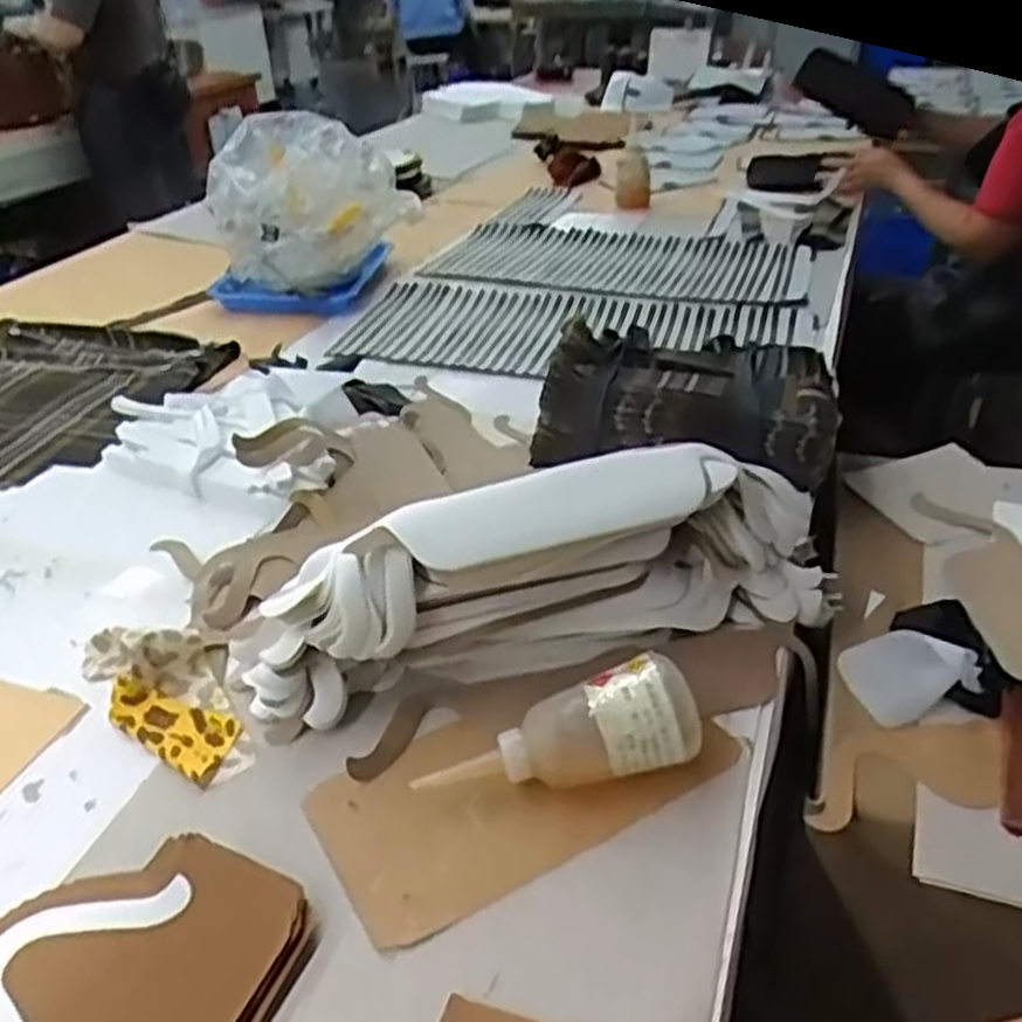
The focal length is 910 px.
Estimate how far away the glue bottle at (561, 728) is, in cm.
55.3
